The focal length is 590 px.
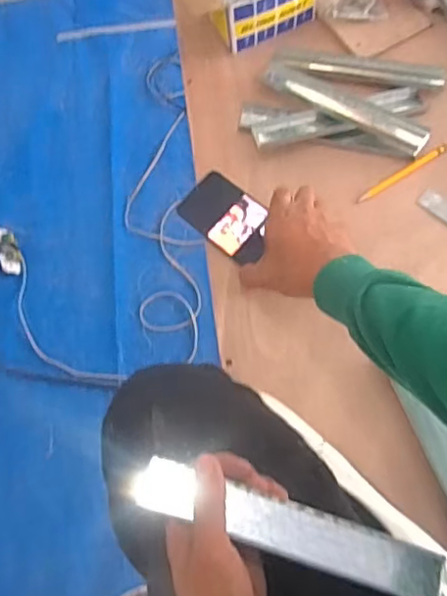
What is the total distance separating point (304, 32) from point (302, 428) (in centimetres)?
51.9

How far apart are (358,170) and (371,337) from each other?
0.939 feet

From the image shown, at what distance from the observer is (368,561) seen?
460 mm

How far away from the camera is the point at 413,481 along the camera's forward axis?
60.7 cm

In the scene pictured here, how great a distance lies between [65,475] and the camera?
4.288ft

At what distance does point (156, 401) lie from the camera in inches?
22.99

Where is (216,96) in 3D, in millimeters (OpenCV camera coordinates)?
(-10, -270, 763)

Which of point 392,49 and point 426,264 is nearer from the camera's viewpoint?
point 426,264

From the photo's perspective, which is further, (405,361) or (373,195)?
(373,195)

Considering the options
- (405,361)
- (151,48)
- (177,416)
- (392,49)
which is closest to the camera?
(405,361)

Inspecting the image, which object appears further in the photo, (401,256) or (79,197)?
(79,197)

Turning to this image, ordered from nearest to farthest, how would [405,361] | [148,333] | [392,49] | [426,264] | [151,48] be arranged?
[405,361], [426,264], [392,49], [148,333], [151,48]

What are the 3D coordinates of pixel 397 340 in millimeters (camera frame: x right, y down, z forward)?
(137, 31, 469)

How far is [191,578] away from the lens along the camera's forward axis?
0.455 metres

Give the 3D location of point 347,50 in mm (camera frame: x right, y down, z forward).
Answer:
(167, -334, 757)

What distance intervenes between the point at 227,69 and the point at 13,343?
0.894 meters

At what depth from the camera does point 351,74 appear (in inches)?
29.32

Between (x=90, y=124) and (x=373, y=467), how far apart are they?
47.39 inches

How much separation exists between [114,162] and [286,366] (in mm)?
1001

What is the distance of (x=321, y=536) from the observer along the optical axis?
469 mm

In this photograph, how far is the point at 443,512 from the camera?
1.947ft

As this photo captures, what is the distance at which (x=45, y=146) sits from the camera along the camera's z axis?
58.88 inches

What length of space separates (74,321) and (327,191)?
34.09 inches
